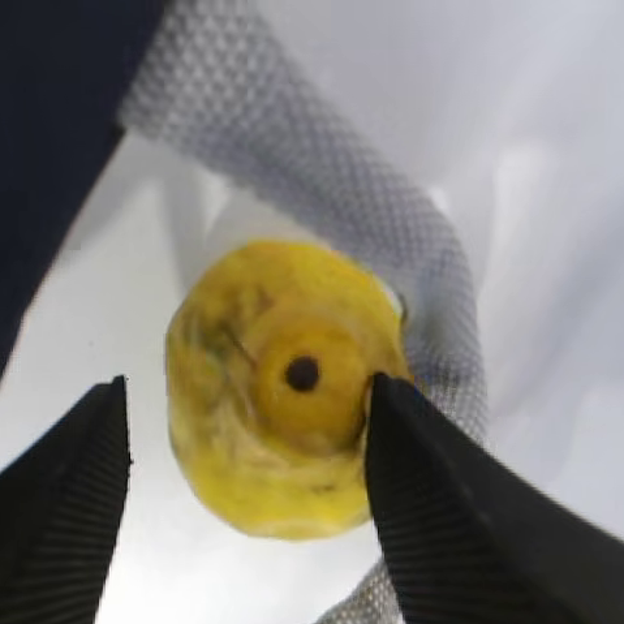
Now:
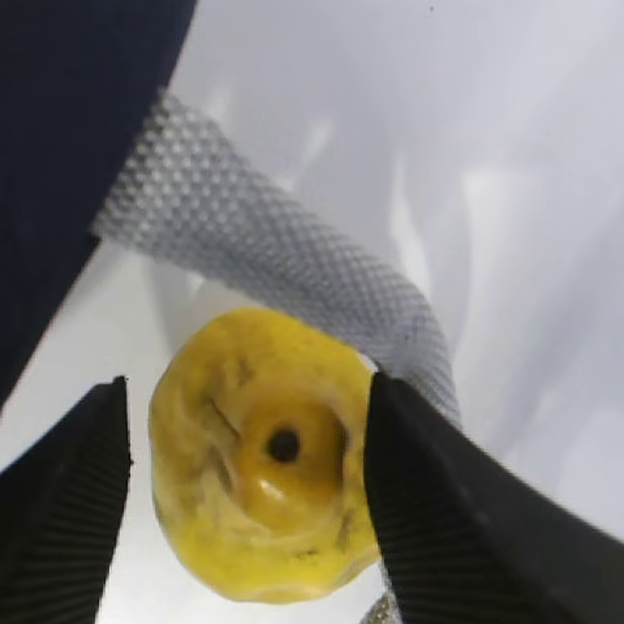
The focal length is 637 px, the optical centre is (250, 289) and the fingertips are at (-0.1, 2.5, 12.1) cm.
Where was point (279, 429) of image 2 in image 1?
[298, 358]
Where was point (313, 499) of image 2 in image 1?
[332, 432]
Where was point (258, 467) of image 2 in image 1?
[275, 396]
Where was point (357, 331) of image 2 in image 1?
[385, 261]
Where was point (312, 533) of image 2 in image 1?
[330, 467]
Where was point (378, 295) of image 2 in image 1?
[410, 221]
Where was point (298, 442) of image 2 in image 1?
[318, 371]
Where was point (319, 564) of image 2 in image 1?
[337, 500]
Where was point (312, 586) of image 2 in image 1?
[329, 523]
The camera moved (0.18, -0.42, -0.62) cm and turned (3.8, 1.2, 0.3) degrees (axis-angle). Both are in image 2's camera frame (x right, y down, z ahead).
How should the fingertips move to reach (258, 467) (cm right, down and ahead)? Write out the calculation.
Match in image 1: (275, 396)
Lens distortion: too large to triangulate
Depth ≈ 12.2 cm
Right of the camera = (x - centre x) × depth / focal length = (258 - 250) × 12.2 / 637 = 0.2 cm
Down from the camera = (y - centre y) × depth / focal length = (467 - 289) × 12.2 / 637 = 3.4 cm
From the fingertips = (right, down, depth) - fingertips = (0.2, 3.4, 12.2) - (-0.1, 2.5, 12.1) = (0.3, 0.9, 0.1) cm
Would closing now pinch that exact spot? yes
